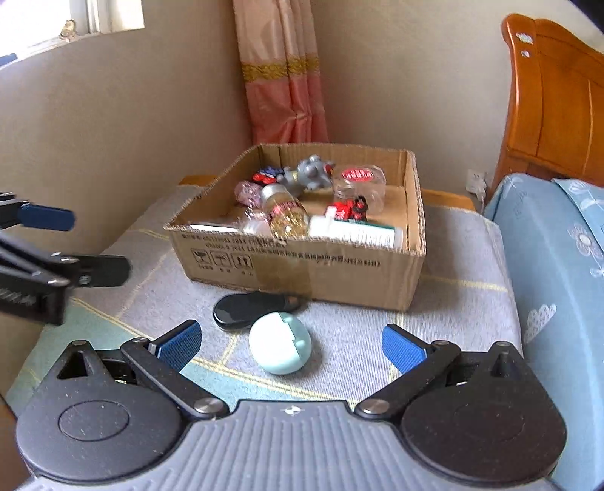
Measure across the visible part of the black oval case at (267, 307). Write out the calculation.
Physical size ≈ 8.8 cm
Endpoints: (212, 314), (300, 304)
Size in the image = √((300 - 212)² + (314 - 304)²) = 89 px
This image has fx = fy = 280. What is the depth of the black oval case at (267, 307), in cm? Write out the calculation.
Distance from the camera = focal length · physical size / size in the image = 280 · 8.8 / 89 = 27.7 cm
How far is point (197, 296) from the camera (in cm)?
30.4
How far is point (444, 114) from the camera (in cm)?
86.6
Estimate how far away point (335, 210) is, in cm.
31.6
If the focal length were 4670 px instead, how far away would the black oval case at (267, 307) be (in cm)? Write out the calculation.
Distance from the camera = focal length · physical size / size in the image = 4670 · 8.8 / 89 = 461.8 cm
